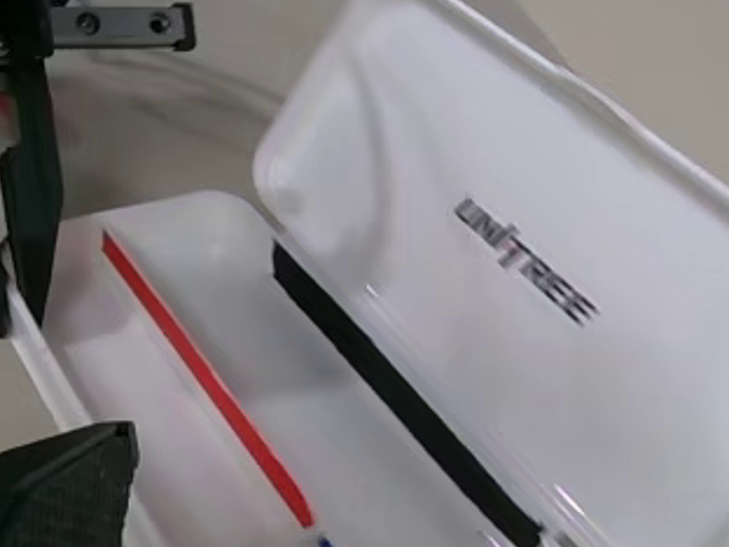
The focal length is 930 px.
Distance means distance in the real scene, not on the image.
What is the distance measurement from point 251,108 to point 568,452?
199 millimetres

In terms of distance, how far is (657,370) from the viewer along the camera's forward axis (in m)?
0.214

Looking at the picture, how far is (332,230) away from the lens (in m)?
0.282

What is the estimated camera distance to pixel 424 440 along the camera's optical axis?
255 mm

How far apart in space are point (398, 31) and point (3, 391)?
149 millimetres

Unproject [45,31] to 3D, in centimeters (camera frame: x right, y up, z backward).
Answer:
(-8.5, 6.4, -25.4)

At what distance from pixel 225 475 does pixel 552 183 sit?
11.5 cm

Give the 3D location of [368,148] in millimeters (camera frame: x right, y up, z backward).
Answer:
(1, 36, -275)

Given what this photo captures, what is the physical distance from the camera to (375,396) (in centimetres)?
27.3

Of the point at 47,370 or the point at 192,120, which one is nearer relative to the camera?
the point at 47,370

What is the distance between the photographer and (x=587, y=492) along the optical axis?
222 mm

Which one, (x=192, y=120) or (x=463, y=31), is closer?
(x=463, y=31)

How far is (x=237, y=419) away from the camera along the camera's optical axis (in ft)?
0.846

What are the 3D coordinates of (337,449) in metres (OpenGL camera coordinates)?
(-0.008, -0.050, -0.258)

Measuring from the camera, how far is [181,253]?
0.996ft

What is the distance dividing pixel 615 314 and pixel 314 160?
0.110m

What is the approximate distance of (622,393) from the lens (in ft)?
0.719

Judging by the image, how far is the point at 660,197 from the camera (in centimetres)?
21.8

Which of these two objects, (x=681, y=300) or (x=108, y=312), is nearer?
(x=681, y=300)

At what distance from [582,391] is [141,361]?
12.7 cm

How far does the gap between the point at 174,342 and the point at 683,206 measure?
14.8 cm
